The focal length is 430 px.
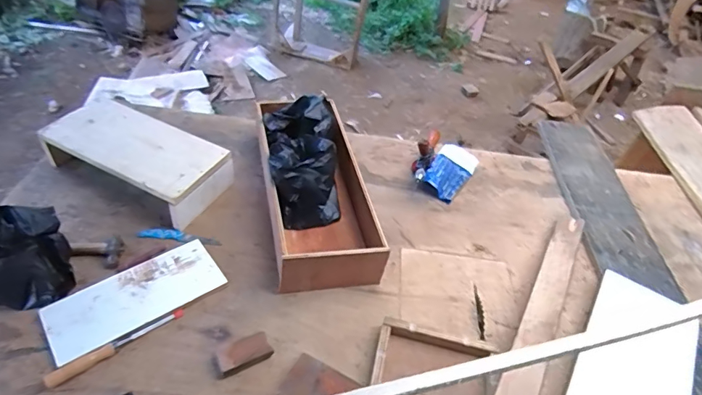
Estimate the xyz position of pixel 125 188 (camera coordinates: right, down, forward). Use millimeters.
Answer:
(-558, -23, 1040)

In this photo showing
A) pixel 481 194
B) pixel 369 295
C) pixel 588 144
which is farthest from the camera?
pixel 588 144

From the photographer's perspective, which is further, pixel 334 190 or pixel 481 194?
pixel 481 194

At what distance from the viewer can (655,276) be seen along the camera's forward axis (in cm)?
101.5

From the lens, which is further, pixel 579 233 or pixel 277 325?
pixel 579 233

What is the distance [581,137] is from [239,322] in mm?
1148

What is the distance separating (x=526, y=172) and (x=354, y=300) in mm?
707

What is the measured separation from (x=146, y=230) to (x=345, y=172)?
19.11 inches

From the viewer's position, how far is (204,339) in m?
0.798

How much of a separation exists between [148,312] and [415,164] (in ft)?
2.513

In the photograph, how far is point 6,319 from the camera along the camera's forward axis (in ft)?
2.526

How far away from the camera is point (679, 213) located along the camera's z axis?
4.070ft

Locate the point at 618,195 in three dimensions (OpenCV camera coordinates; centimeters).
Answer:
(71.2, -0.4, 120.6)

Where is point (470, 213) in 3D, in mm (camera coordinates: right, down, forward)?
(304, 43, 1137)

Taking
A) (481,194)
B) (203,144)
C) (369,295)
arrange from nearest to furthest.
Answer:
(369,295) < (203,144) < (481,194)

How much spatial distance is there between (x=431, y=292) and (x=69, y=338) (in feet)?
2.334

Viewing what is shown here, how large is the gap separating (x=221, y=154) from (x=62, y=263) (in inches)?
15.83

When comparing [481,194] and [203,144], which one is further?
[481,194]

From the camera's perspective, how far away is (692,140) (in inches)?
55.94

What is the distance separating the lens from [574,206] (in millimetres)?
1181

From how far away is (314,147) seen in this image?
98.6 centimetres

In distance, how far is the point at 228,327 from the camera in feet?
2.682

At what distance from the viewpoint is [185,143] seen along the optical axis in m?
1.022
